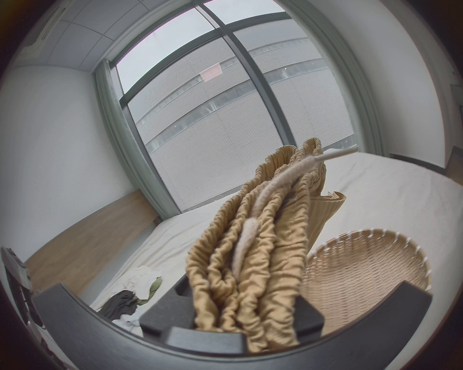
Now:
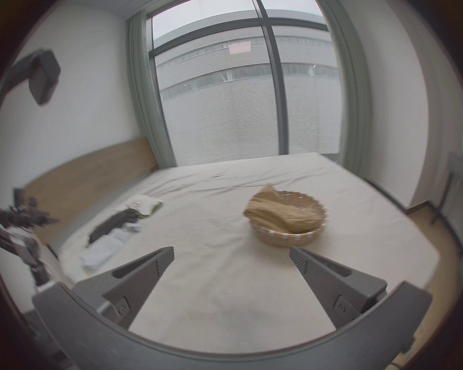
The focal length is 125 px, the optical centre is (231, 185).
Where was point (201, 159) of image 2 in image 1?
[205, 199]
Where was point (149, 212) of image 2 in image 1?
[147, 295]
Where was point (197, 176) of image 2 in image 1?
[201, 225]
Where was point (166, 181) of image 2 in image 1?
[168, 238]
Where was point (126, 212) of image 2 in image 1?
[121, 296]
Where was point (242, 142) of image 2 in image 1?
[245, 165]
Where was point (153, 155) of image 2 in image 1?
[152, 206]
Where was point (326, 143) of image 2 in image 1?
[339, 133]
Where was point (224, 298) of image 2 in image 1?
out of view
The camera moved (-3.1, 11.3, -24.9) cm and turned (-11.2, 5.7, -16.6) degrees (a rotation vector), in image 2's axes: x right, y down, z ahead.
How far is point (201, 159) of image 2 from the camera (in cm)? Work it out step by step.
In image 1: (205, 199)
Lens distortion: small
Corrected for the turn = (205, 199) rotated by (11.2, -5.7, 16.6) degrees = (192, 165)
Shift in x = 192 - 201 = -9 px, too small to triangulate
Estimated depth ≈ 155.6 cm
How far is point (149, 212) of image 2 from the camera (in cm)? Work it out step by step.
In image 1: (147, 295)
Lens distortion: too large to triangulate
Estimated depth ≈ 63.6 cm
